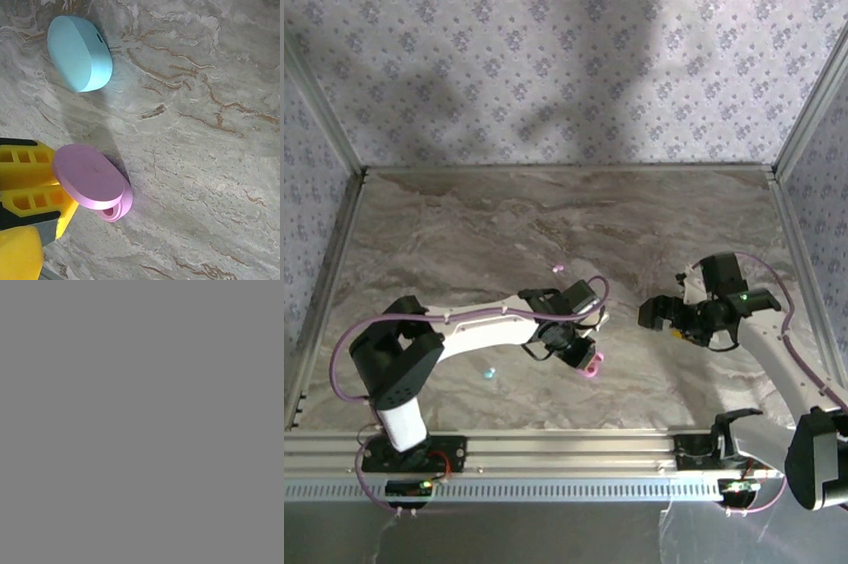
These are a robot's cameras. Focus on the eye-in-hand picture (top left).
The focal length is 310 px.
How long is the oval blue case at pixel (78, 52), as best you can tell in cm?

6.1

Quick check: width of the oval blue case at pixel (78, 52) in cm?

4.2

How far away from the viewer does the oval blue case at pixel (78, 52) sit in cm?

21.8

